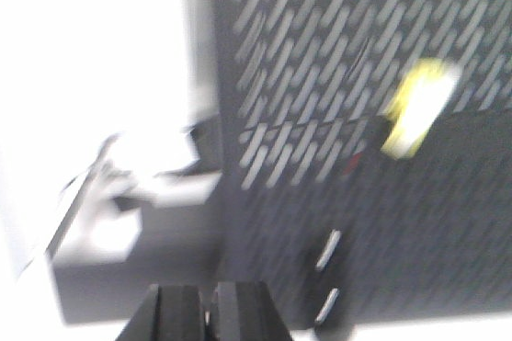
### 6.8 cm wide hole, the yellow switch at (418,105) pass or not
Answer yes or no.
Yes

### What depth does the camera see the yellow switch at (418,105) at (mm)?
~279 mm

